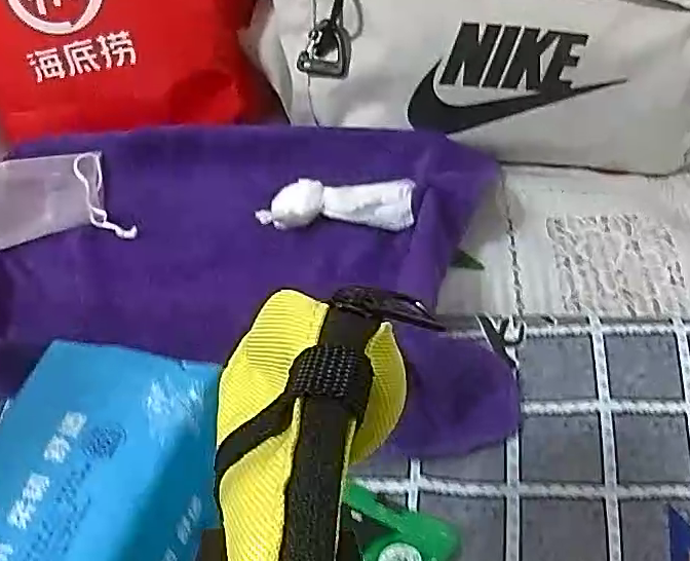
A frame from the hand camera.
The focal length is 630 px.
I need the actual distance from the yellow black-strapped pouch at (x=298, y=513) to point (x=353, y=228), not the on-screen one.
It comes to 10.9 inches.
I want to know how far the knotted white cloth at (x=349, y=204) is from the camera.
I'd estimate 14.2 inches.
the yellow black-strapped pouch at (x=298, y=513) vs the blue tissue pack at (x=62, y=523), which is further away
The farther one is the blue tissue pack.
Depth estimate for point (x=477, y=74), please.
Point (x=477, y=74) sits about 14.7 inches away.
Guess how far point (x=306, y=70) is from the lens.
It's about 15.6 inches away.
